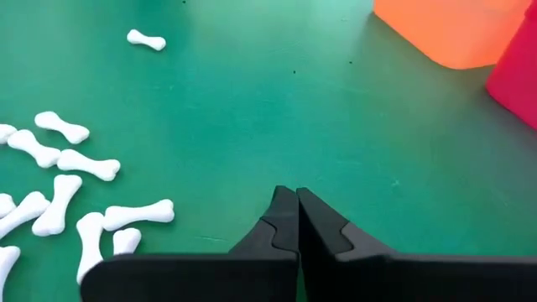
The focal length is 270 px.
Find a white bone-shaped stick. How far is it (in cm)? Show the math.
Position in the image: (157, 212)
Edges: (104, 219), (172, 208)
Apparent span = √((172 - 104)² + (219 - 208)²) = 69 px
True span ≈ 2.4 cm
Depth = focal length · true span / apparent span = 270 · 2.4 / 69 = 9.4 cm
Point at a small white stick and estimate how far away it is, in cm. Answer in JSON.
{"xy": [90, 222], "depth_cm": 9.4}
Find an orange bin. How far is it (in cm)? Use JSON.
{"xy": [461, 30], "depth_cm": 17.9}
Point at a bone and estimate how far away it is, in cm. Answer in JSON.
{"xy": [49, 225], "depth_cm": 9.1}
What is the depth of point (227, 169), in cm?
11.4
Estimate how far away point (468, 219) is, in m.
0.102
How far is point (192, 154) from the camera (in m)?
0.115
